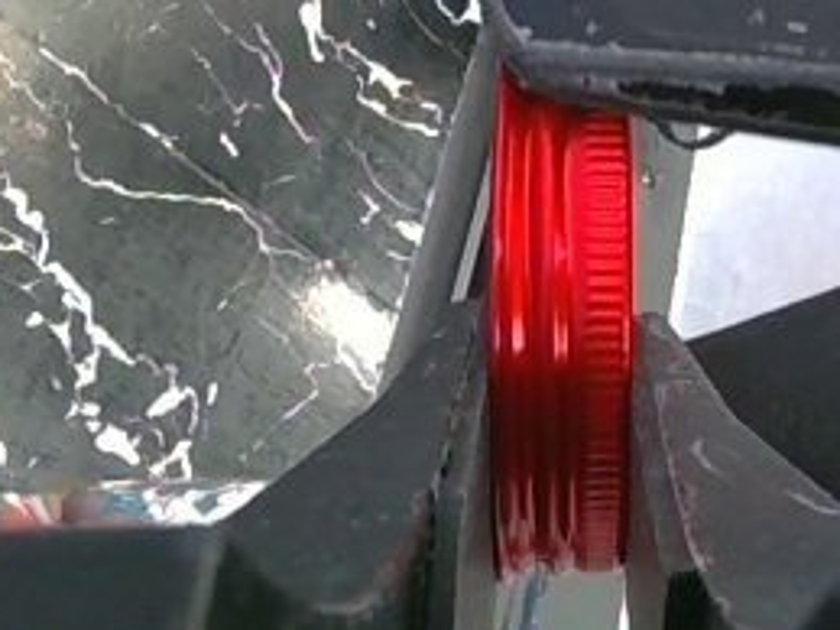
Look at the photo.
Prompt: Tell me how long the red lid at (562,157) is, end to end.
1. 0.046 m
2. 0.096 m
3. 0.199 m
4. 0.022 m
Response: 1. 0.046 m

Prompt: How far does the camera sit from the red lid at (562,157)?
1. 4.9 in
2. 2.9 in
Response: 1. 4.9 in

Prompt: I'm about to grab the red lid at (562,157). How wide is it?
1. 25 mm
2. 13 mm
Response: 2. 13 mm

